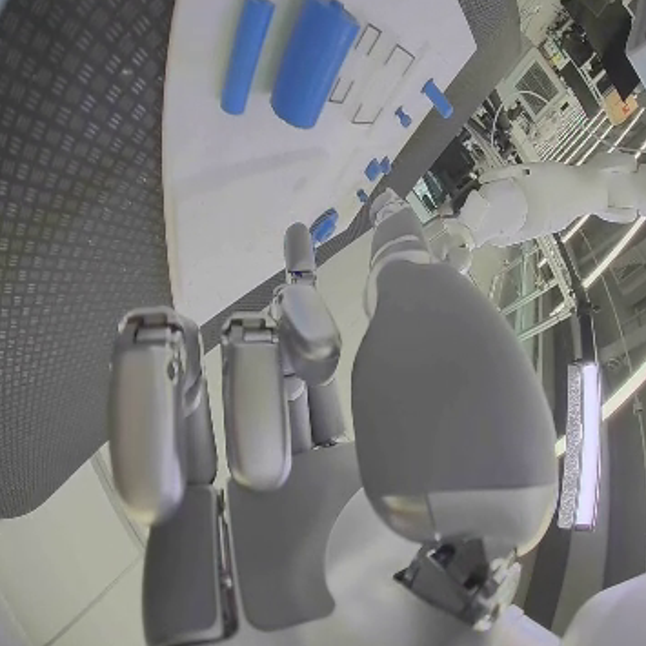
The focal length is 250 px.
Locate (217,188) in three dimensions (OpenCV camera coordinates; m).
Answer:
(-0.082, -0.080, 0.167)

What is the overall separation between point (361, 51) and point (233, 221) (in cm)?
15.8

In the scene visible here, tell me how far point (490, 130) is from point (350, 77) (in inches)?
29.57

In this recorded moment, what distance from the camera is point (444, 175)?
56.93 inches

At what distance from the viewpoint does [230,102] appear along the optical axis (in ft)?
0.341

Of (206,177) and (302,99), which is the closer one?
(302,99)

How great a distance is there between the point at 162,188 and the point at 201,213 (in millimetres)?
43

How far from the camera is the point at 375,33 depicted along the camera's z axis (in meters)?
0.116

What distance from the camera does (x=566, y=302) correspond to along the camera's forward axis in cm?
85.1

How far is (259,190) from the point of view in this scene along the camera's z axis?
8.15 inches

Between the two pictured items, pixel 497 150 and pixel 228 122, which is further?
pixel 497 150

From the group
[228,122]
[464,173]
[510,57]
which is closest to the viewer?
[228,122]

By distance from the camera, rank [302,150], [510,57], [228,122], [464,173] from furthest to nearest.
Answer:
[464,173]
[510,57]
[302,150]
[228,122]

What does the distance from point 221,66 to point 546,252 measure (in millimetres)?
1338

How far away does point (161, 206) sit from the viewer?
143 millimetres

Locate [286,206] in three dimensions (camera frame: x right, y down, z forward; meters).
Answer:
(-0.043, -0.105, 0.265)

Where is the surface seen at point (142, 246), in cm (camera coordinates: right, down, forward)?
(-13.6, -4.2, 15.5)

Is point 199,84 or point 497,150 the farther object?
point 497,150

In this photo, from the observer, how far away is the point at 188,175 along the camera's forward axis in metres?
0.138

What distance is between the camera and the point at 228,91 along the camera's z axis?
100 mm

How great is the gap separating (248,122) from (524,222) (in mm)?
444

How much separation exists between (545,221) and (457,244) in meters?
0.177

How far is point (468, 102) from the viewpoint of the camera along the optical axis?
39.4 cm
